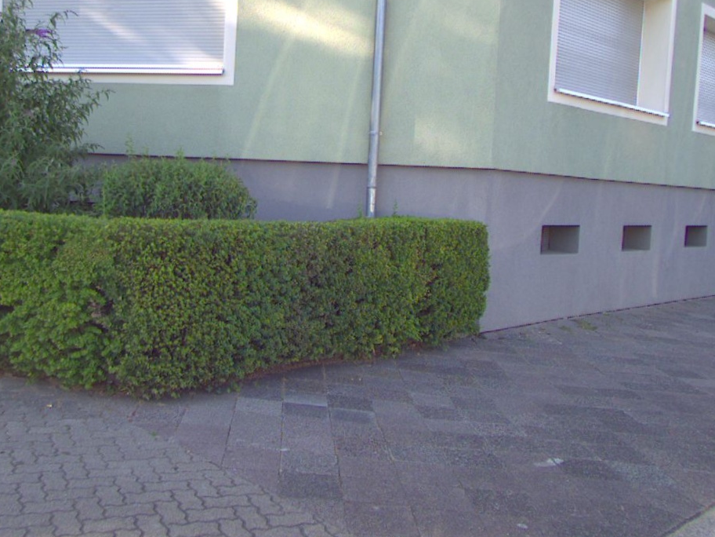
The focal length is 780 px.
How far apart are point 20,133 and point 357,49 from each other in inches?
140

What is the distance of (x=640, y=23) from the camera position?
1086cm

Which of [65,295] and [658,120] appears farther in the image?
[658,120]

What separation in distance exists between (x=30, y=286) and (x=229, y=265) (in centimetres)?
129

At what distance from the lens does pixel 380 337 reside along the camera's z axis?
21.5 ft

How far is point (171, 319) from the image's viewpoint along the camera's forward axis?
479cm

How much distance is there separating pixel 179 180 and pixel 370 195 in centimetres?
236

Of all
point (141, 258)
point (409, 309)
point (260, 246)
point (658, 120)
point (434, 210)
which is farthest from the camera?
point (658, 120)

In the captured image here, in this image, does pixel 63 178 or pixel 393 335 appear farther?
pixel 393 335

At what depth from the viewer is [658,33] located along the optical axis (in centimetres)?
1087

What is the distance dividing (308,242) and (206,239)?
3.15 ft

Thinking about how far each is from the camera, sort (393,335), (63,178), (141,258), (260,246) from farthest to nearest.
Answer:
(393,335) > (63,178) > (260,246) > (141,258)

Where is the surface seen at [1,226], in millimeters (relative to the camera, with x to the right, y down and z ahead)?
(-2240, -246, 4630)

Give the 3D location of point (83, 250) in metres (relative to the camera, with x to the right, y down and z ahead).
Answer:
(-1.69, -0.10, 4.61)

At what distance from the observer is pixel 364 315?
633cm

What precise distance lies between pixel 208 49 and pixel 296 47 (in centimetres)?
110

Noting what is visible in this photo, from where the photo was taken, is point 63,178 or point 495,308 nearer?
point 63,178

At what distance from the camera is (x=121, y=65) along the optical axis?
852cm

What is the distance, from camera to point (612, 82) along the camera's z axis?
408 inches

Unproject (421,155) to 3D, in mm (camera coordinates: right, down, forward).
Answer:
(619, -1090, 7957)

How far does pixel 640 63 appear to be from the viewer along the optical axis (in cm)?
1095

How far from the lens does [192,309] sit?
5.04m

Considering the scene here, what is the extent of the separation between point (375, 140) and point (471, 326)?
1.95 metres
